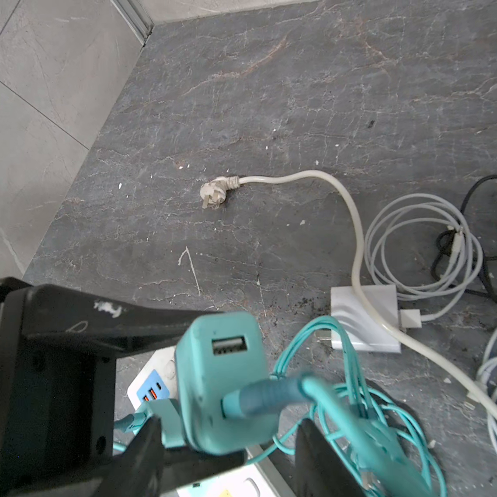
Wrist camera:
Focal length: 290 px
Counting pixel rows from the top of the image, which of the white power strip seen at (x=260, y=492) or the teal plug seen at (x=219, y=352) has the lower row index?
the teal plug
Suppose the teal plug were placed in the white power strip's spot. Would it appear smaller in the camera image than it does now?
yes
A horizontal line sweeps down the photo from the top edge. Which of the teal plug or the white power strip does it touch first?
the teal plug
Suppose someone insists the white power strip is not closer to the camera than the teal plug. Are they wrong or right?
right
